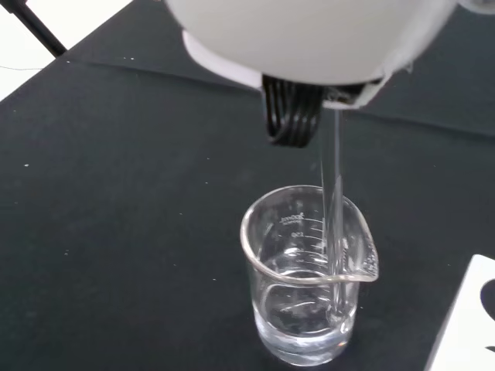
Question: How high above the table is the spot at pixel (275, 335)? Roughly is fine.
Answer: 0.03 meters.

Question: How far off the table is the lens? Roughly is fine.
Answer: 0.29 meters.

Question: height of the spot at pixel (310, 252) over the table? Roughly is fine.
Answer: 0.05 meters.

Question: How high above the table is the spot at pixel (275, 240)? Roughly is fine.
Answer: 0.06 meters.

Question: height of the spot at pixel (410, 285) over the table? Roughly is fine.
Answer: 0.00 meters.

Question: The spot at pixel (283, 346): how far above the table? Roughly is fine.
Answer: 0.02 meters.

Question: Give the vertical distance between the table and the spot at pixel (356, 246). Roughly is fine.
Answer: 0.08 meters.

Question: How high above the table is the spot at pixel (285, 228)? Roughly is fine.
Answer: 0.07 meters.

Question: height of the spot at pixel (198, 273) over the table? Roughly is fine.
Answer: 0.00 meters.

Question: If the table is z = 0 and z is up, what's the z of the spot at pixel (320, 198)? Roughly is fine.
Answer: 0.09 meters.

